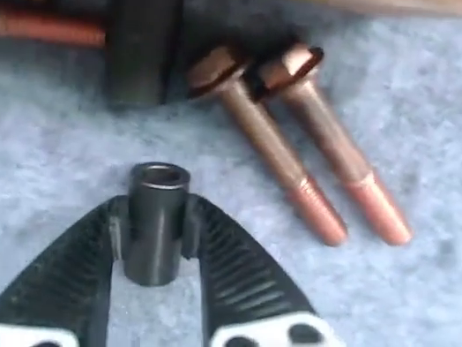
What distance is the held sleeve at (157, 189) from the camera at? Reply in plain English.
Depth: 11 centimeters.
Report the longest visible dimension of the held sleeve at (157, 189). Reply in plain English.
I make the held sleeve at (157, 189) about 4 centimeters.
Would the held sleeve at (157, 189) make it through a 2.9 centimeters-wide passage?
Yes.
